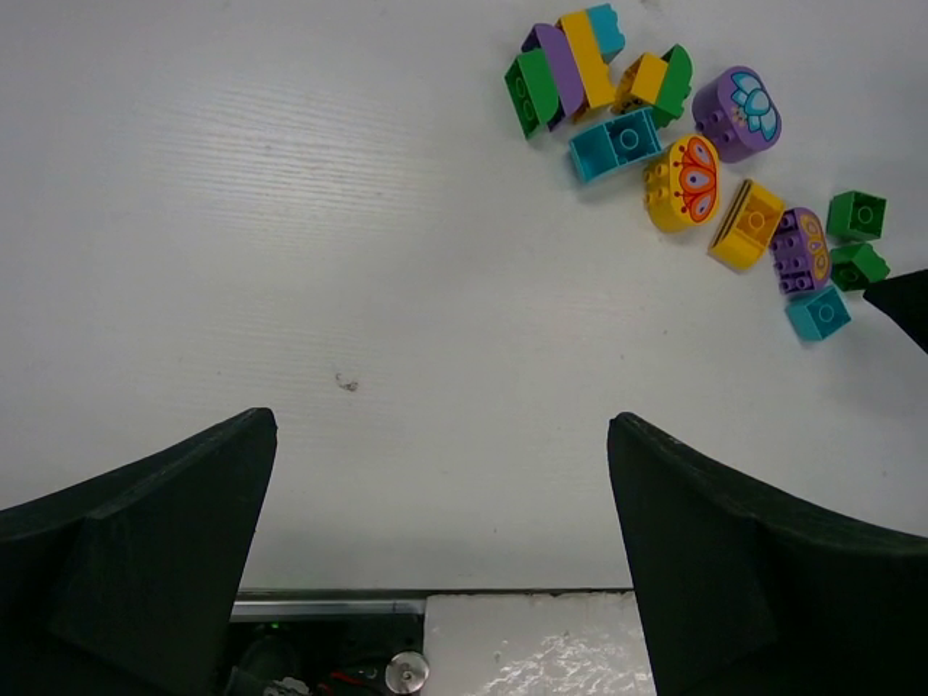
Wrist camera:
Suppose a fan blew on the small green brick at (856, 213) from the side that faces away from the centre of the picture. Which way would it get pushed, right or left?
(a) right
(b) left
b
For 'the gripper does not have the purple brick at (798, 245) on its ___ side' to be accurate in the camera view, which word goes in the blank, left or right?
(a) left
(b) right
a
